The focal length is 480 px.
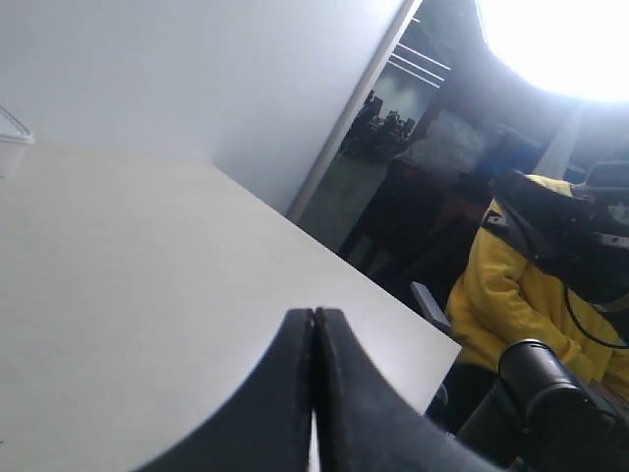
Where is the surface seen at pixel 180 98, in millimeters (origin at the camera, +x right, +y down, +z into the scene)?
(-271, -236, 993)

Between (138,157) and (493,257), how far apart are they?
33.57 inches

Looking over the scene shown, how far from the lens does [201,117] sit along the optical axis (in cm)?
108.0

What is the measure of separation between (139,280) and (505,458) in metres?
0.432

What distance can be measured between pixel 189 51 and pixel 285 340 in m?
0.940

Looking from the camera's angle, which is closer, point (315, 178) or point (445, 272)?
point (445, 272)

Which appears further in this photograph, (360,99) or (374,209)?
(374,209)

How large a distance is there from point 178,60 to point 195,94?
0.100 meters

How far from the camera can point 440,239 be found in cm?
151.6

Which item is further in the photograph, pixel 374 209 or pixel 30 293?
pixel 374 209

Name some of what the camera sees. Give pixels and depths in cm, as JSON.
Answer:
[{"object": "yellow jacket", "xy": [511, 296], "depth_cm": 114.7}, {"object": "pale table", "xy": [119, 296], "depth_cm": 52.3}]

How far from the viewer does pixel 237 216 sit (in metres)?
0.933

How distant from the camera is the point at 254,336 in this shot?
58.2 centimetres

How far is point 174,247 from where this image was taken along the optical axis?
2.264 feet

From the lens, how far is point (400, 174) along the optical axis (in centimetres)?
252.7

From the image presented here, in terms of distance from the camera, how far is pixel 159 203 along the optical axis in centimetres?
80.6

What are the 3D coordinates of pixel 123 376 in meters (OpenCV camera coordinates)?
(-0.165, 0.141, 0.424)

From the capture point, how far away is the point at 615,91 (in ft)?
4.967
